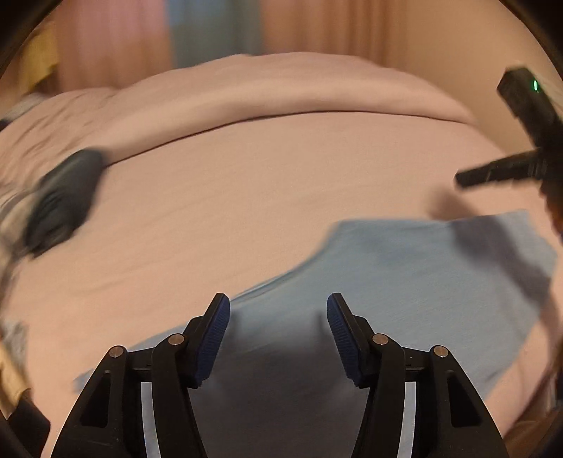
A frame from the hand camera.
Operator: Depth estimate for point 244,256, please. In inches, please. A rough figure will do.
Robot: 9 in
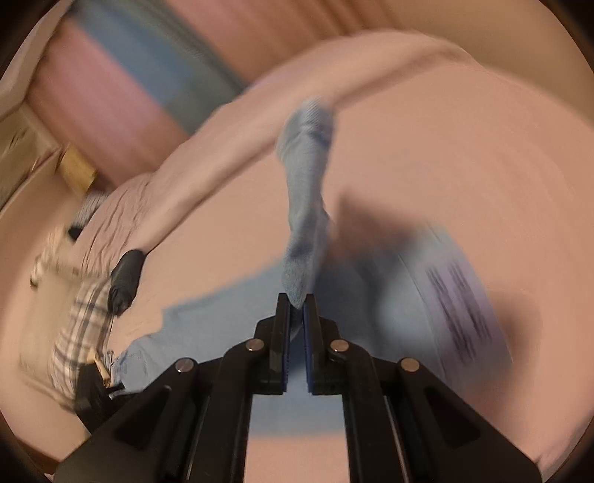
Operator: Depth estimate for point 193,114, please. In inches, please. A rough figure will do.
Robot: 42 in
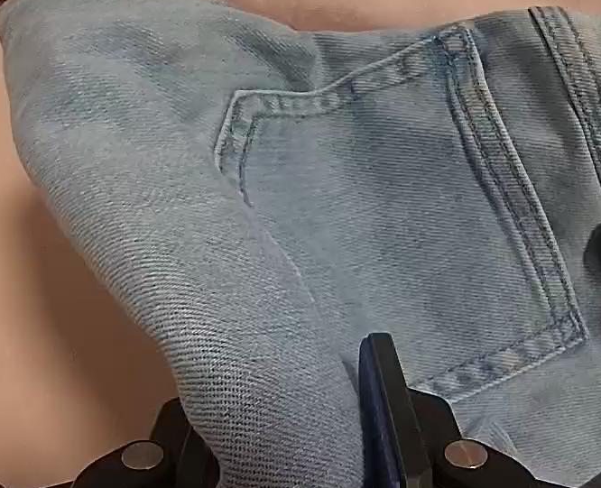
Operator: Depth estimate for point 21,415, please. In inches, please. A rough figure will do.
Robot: 7 in
